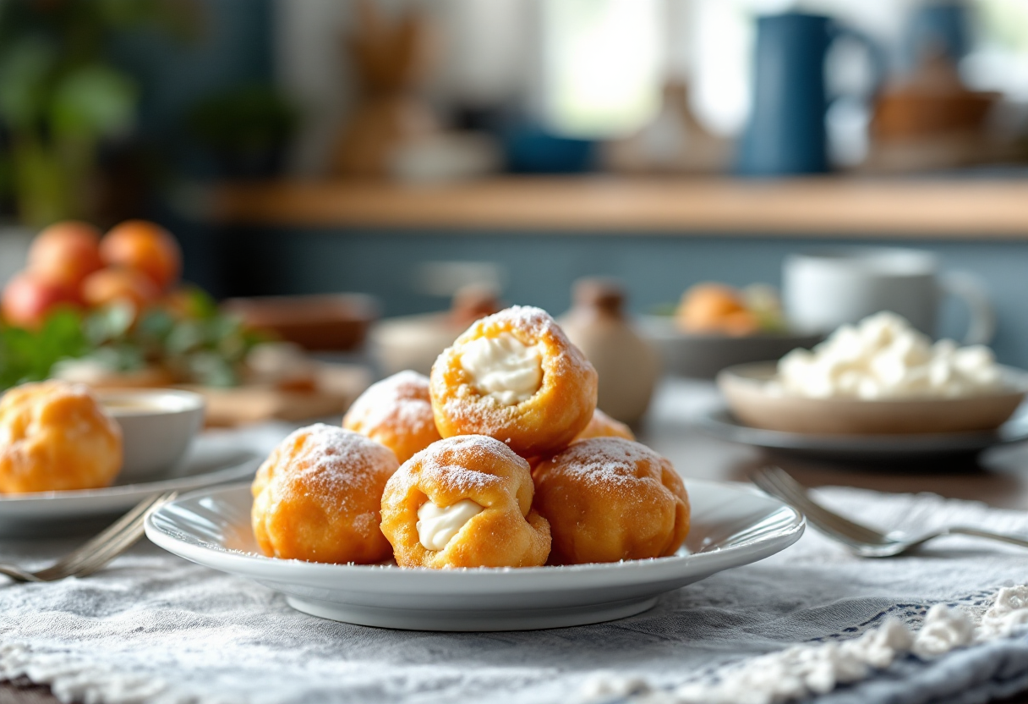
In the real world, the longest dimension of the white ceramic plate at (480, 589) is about 22.0 centimeters.
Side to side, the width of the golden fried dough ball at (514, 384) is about 5.8 centimeters.
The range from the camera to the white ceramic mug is 107.3 centimeters.
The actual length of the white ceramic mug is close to 12.0 centimeters.
